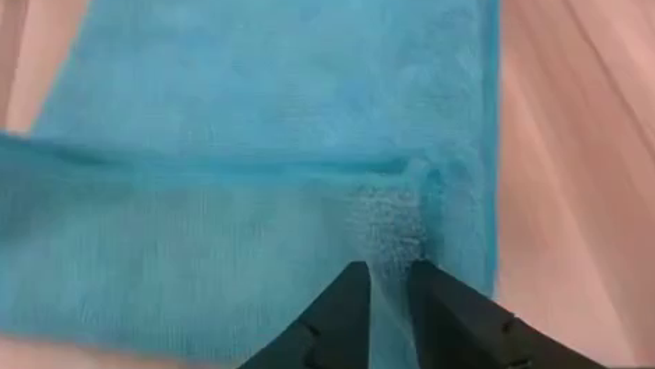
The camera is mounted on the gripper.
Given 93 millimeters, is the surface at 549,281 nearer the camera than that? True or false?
false
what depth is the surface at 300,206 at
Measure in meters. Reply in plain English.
From where the picture was taken, the surface at 300,206 is about 0.159 meters away.
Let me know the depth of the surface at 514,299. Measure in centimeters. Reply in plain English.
In this image, the depth of the surface at 514,299 is roughly 13.8 centimeters.
